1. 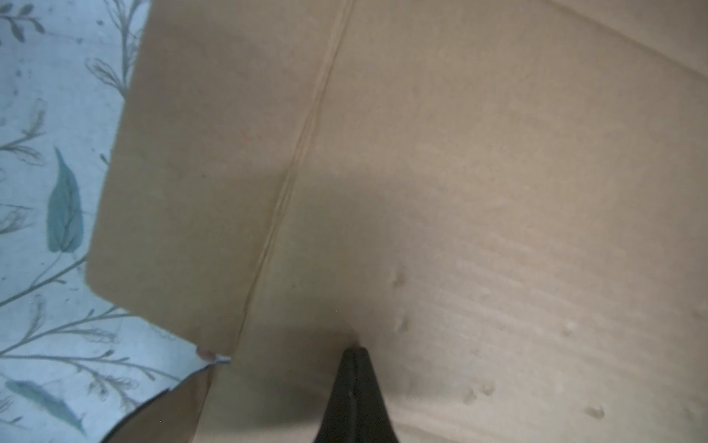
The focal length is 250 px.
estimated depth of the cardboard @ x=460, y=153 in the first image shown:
9.3 centimeters
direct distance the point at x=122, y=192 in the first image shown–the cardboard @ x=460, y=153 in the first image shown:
12.6 centimeters
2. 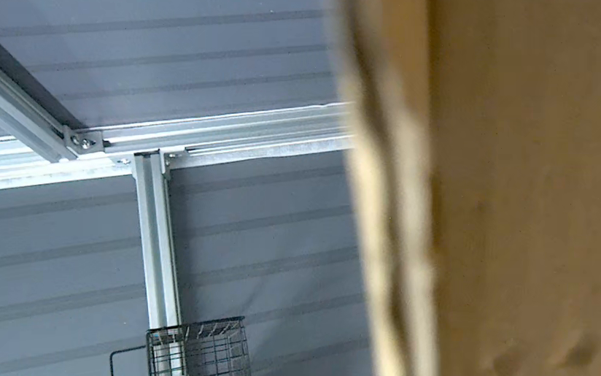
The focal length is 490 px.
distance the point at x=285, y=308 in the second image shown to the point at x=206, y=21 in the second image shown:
32.9 centimeters
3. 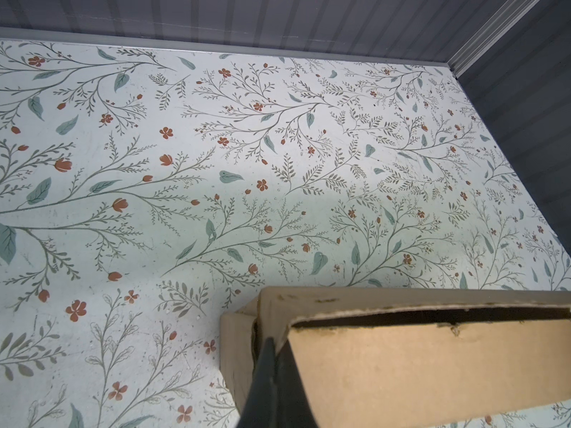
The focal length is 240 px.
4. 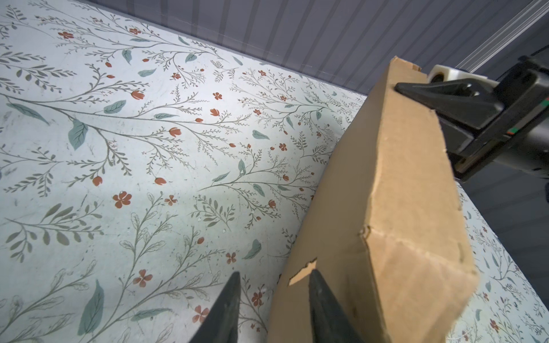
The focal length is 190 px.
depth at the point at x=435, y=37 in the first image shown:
9.0 centimeters
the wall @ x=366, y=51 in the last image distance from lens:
54.2 centimeters
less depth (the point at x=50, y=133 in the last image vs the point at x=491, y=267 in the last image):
the point at x=50, y=133 in the last image
